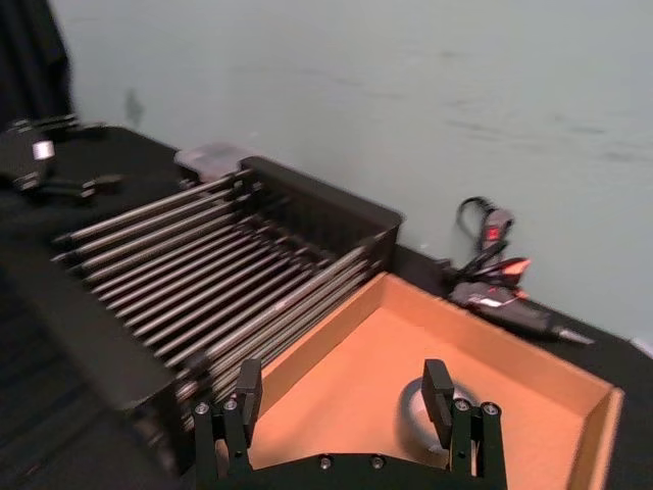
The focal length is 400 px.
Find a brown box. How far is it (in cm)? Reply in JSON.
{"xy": [332, 390], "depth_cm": 31.5}
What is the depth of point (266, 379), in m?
0.278
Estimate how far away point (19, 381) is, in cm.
31.0
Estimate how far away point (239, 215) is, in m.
0.492
